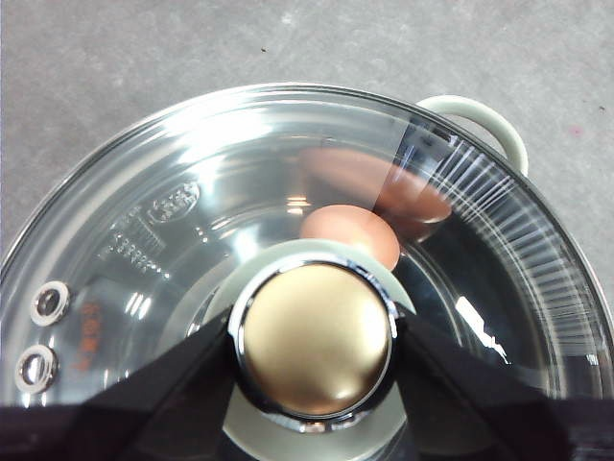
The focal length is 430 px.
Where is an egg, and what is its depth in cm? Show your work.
Position in the image: (352, 235)
Endpoints: (310, 214), (400, 249)
Size in the image = √((400 − 310)² + (249 − 214)²) = 97 px
Actual size ≈ 5.0 cm
Distance = focal length × actual size / size in the image = 430 × 5.0 / 97 = 22.2 cm
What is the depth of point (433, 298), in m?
0.224
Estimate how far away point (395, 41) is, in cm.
39.3
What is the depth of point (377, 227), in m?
0.217
